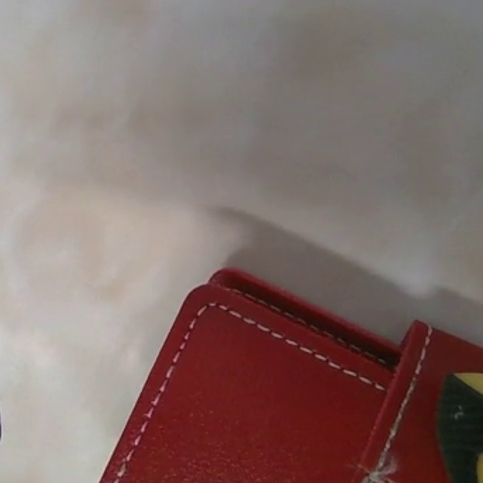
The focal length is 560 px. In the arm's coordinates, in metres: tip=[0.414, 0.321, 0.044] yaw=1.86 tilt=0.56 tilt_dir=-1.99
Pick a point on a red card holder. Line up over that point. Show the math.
Red card holder: at (279, 411)
Where the gripper would land: (250, 369)
Error right in the picture: about 0.006 m
Error up in the picture: about -0.007 m
Picture right, in the arm's axes = (cos(yaw), sin(yaw)) = (cos(1.86), sin(1.86)) = (-0.285, 0.958)
Picture up, in the arm's axes = (-sin(yaw), cos(yaw)) = (-0.958, -0.285)
Move = error right * picture right + error up * picture up = 0.006 * (-0.285, 0.958) + (-0.007) * (-0.958, -0.285) = (0.005, 0.008) m
New position = tip + move = (0.414, 0.321) + (0.005, 0.008) = (0.419, 0.329) m
Distance to move = sqrt(0.005^2 + 0.008^2) = 0.009 m
Lined up already (within 0.02 m)? 0.009 < 0.02, so yes
